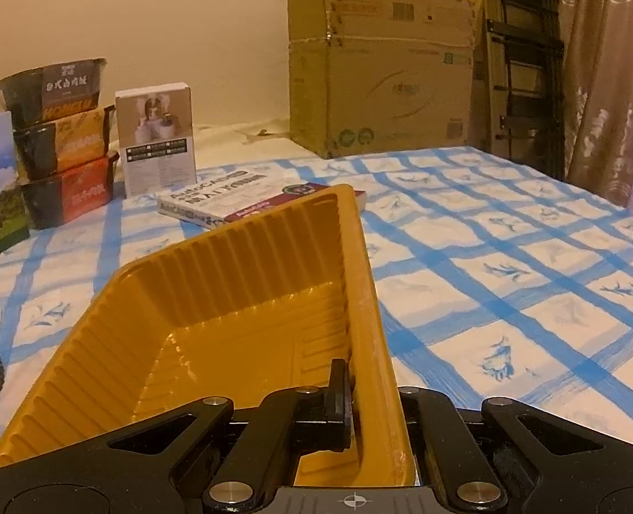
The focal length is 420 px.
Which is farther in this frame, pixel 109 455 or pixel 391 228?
pixel 391 228

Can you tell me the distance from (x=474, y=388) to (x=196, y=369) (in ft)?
0.63

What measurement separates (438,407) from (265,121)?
130.2 cm

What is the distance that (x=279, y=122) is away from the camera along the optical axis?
50.46 inches

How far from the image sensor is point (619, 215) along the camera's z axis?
2.023 ft

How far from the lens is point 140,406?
0.23 meters

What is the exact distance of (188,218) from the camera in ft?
1.88

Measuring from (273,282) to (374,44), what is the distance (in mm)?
732

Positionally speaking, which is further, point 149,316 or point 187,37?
point 187,37

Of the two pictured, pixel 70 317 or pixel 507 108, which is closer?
pixel 70 317

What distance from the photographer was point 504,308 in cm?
36.9

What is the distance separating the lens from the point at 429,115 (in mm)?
959

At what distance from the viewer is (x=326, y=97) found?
2.831 ft

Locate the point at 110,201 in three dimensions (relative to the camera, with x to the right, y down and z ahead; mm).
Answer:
(-366, -99, 680)

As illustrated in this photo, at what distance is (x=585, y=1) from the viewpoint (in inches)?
49.28

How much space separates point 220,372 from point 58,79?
56.5 cm

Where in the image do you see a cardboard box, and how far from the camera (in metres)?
(384,70), 0.868 metres

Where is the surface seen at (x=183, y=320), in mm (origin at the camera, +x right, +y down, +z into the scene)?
(-104, 48, 313)
